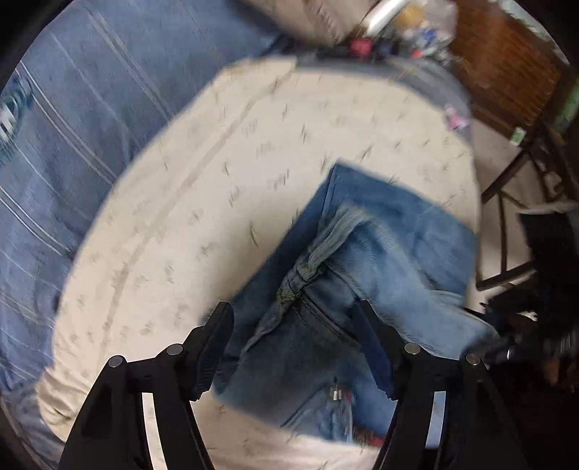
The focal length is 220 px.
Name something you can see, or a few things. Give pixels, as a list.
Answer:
- cream leaf-print bedsheet [217, 180]

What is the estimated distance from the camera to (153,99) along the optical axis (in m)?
0.25

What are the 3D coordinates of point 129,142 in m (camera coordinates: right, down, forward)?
(-0.247, -0.159, 0.256)

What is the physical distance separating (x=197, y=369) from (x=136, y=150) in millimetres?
349

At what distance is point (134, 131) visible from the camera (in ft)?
0.84

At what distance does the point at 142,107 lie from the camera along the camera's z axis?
246 millimetres

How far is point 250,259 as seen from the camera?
221 mm

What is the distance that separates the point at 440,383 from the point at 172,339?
23.9cm

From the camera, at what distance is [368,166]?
0.811 feet

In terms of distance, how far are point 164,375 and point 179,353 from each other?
12mm

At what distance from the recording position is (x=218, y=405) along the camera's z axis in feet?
0.57

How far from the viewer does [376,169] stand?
0.25 metres

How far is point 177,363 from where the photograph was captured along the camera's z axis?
0.218 feet

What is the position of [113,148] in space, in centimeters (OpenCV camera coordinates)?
(-26.6, -14.5, 23.9)
